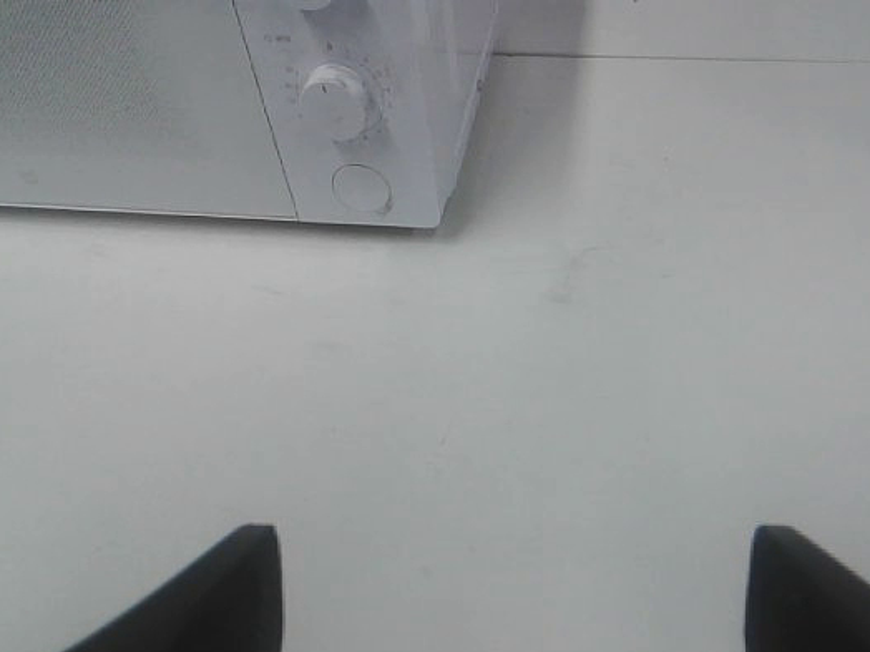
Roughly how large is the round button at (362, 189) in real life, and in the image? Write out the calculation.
True size ≈ 3.5 cm
Opposite edges: (334, 189), (391, 189)
Size in pixels = 391 - 334 = 57 px
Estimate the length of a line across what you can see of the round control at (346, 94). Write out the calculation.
True size ≈ 3.6 cm
Opposite edges: (324, 130), (359, 74)
Size in pixels = sqrt((359 - 324)^2 + (130 - 74)^2) = 66 px
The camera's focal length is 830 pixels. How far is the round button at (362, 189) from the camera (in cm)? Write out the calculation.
Depth = focal length * true size / size in pixels = 830 * 3.5 / 57 = 51.0 cm
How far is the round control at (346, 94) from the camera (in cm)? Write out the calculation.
Depth = focal length * true size / size in pixels = 830 * 3.6 / 66 = 45.3 cm
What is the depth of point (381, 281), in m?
0.520
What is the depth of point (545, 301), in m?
0.502
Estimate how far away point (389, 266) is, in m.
0.529
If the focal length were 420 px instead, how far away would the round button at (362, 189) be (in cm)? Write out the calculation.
Depth = focal length * true size / size in pixels = 420 * 3.5 / 57 = 25.8 cm
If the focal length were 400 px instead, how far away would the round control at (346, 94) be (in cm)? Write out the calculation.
Depth = focal length * true size / size in pixels = 400 * 3.6 / 66 = 21.8 cm
